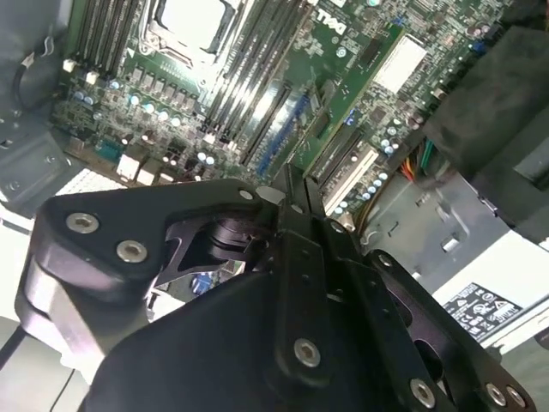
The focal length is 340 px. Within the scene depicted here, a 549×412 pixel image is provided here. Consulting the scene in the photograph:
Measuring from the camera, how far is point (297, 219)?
4.92 inches

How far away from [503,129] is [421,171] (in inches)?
3.26

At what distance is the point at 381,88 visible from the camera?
0.304 meters

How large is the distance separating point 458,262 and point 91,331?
0.232 metres

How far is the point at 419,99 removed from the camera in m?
0.308

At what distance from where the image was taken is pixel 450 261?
9.35 inches

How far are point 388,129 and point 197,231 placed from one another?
26.4 centimetres

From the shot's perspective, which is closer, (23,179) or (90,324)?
(90,324)

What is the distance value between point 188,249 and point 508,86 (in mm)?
240

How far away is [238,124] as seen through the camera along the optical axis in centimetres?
32.6

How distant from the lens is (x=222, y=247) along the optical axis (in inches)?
4.50

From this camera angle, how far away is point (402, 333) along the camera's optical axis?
8.2 cm

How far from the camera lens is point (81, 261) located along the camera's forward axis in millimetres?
67

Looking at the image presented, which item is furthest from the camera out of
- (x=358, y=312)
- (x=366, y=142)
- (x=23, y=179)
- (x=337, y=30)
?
(x=366, y=142)

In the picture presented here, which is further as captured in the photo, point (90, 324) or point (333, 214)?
point (333, 214)

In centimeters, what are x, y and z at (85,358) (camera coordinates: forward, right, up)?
(6.8, -3.8, -3.1)

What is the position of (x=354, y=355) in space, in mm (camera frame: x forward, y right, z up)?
(78, 19, -35)

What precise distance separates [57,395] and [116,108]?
1.735 meters

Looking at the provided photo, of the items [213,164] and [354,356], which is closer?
[354,356]

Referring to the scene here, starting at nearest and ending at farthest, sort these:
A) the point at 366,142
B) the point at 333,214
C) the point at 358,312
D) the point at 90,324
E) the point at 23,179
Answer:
1. the point at 90,324
2. the point at 358,312
3. the point at 23,179
4. the point at 366,142
5. the point at 333,214

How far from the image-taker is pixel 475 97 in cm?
25.0

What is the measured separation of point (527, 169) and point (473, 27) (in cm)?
14.5

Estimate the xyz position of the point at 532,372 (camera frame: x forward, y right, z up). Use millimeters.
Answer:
(2069, 1594, -1037)
